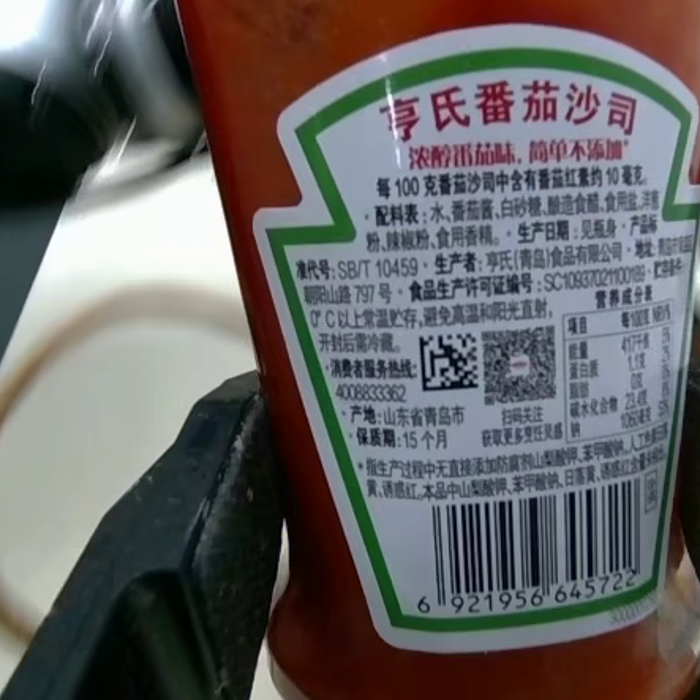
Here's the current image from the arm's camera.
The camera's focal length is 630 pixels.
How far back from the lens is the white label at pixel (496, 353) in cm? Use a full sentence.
In this image, the depth of the white label at pixel (496, 353) is roughly 6.3 cm.

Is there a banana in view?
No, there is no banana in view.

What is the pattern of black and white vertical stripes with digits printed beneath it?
It is a barcode.

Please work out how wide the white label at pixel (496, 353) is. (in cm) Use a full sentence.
A grasp on the white label at pixel (496, 353) requires a jaw opening of about 4.6 cm.

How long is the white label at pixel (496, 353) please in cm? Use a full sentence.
From one end to the other, the white label at pixel (496, 353) is roughly 6.6 cm.

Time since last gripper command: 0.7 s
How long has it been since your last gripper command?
It has been 0.7 s since the last gripper command.

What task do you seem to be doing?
I seem to be gripping or handling a bottle of tomato ketchup.

